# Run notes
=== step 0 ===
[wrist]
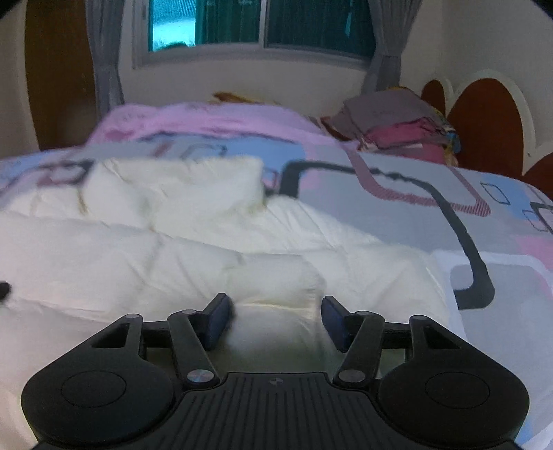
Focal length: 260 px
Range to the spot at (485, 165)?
About 89.7 cm from the camera.

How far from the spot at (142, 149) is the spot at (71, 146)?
I'd say 189.2 cm.

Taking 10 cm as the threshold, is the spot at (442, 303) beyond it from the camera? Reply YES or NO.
YES

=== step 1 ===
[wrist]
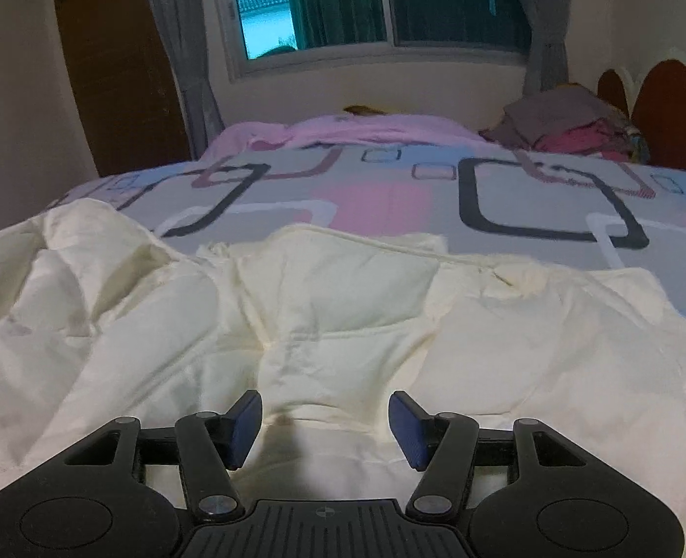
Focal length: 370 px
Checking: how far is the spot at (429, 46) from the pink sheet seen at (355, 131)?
My estimate is 125.9 cm.

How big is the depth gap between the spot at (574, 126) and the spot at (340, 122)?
It's 23.9 cm farther away.

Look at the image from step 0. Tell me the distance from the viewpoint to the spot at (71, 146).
Close to 149.5 cm.

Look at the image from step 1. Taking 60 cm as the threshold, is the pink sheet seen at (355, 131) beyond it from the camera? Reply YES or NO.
YES

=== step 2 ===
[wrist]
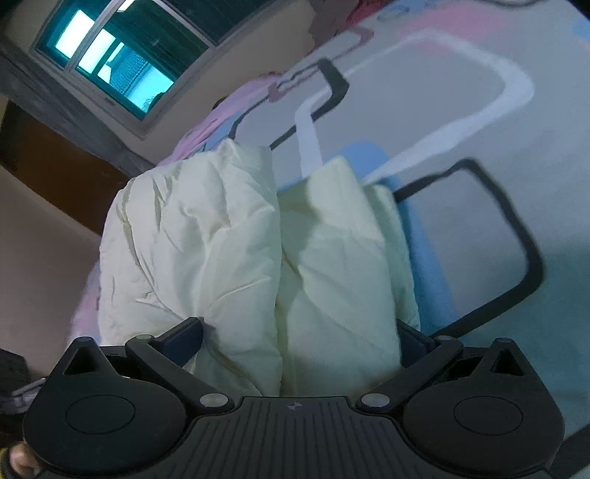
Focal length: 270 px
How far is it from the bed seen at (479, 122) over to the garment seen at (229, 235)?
About 20.7 cm, straight-line.

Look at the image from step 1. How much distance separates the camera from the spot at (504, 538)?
Its depth is about 4.3 cm.

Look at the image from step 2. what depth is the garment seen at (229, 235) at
The garment seen at (229, 235) sits about 12.9 cm away.

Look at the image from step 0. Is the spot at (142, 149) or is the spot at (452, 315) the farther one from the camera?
The spot at (142, 149), I'd say.

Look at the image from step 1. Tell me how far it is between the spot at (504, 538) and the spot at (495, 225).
It comes to 38.0 cm.

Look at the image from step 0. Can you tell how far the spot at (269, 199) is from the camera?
23.3 cm, roughly.

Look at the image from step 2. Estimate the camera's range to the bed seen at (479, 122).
16.5 cm, roughly.

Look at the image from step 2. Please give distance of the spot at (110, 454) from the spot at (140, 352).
Around 4.3 cm, point to point.

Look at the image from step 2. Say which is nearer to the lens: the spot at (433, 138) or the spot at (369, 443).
Going with the spot at (369, 443).

